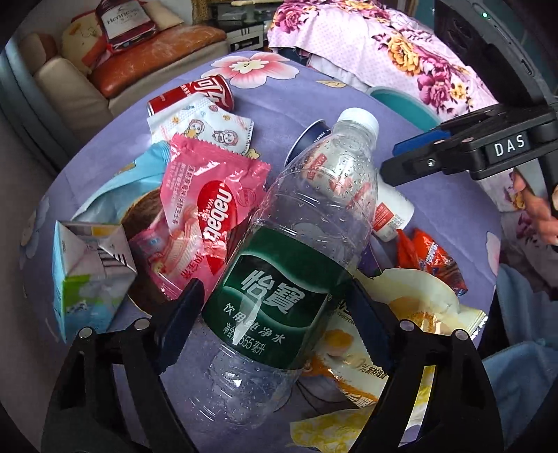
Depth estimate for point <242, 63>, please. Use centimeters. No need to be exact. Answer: 30 centimeters
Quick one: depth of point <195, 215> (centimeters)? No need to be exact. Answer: 13 centimeters
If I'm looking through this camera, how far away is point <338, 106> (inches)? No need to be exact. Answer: 10 inches
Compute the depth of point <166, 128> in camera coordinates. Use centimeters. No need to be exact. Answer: 18 centimeters
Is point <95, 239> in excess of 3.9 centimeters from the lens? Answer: yes
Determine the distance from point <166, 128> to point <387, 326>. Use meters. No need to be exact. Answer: 0.23 meters
